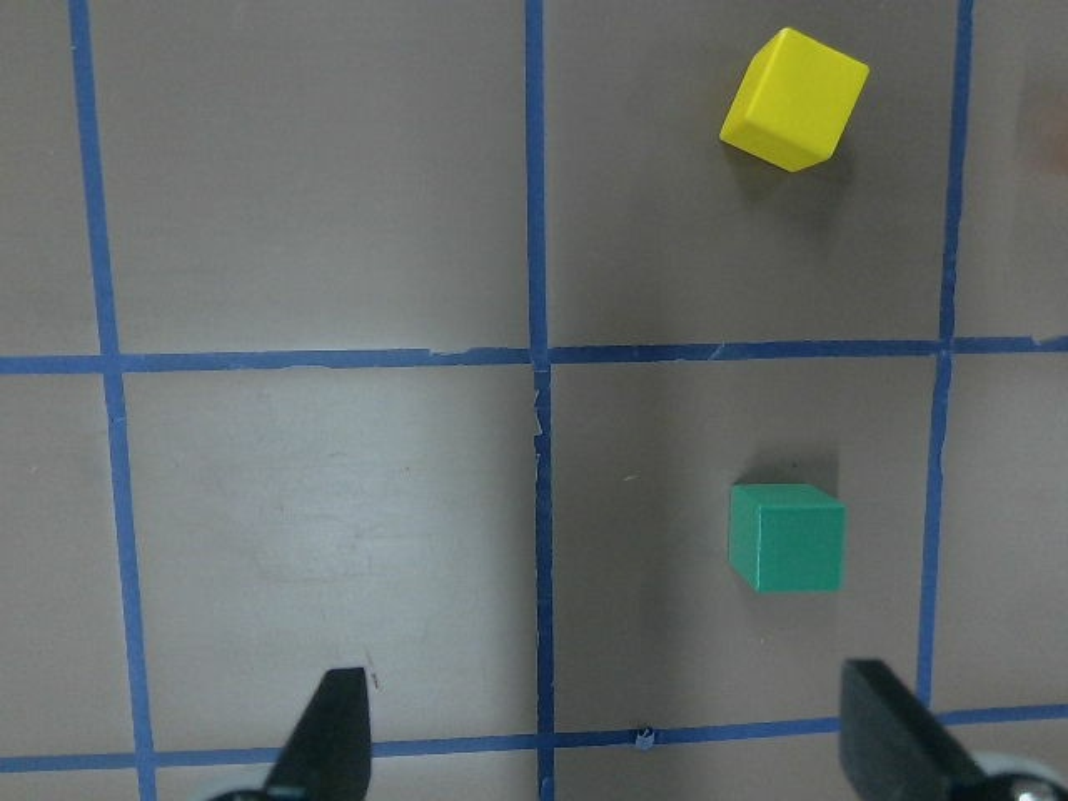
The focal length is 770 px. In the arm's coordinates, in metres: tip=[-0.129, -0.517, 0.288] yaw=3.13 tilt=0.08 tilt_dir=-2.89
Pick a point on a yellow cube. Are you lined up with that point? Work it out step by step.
Yellow cube: pixel (798, 92)
Where the gripper would land: (527, 455)
Offset right in the picture ≈ 0.138 m
Offset up in the picture ≈ 0.189 m
Picture right, in the arm's axes = (cos(yaw), sin(yaw)) = (cos(3.13), sin(3.13)) = (-1.000, 0.012)
Picture up, in the arm's axes = (-sin(yaw), cos(yaw)) = (-0.012, -1.000)
Move = offset right · picture right + offset up · picture up = 0.138 · (-1.000, 0.012) + 0.189 · (-0.012, -1.000) = (-0.140, -0.187) m
New position = tip + move = (-0.129, -0.517) + (-0.140, -0.187) = (-0.269, -0.704) m
Length of the move = √((-0.140)² + (-0.187)²) = 0.234 m
Lined up (within 0.02 m)? 0.234 ≥ 0.02, so no
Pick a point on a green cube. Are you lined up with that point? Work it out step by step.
Green cube: pixel (788, 526)
Where the gripper would land: (527, 455)
Offset right in the picture ≈ 0.138 m
Offset up in the picture ≈ -0.035 m
Picture right, in the arm's axes = (cos(yaw), sin(yaw)) = (cos(3.13), sin(3.13)) = (-1.000, 0.012)
Picture up, in the arm's axes = (-sin(yaw), cos(yaw)) = (-0.012, -1.000)
Move = offset right · picture right + offset up · picture up = 0.138 · (-1.000, 0.012) + (-0.035) · (-0.012, -1.000) = (-0.138, 0.037) m
New position = tip + move = (-0.129, -0.517) + (-0.138, 0.037) = (-0.267, -0.480) m
Length of the move = √((-0.138)² + 0.037²) = 0.143 m
Lined up (within 0.02 m)? 0.143 ≥ 0.02, so no
